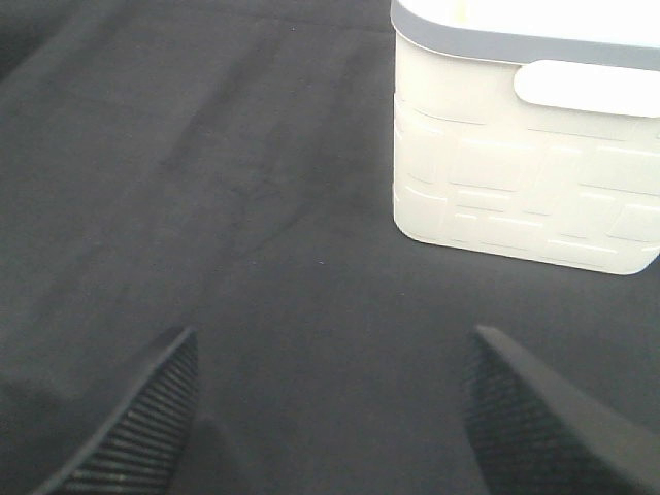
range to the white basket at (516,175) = 14.1 inches
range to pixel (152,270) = 17.2 inches
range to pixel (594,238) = 15.5 inches
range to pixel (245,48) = 25.8 inches
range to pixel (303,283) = 16.8 inches
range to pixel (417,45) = 11.6 inches
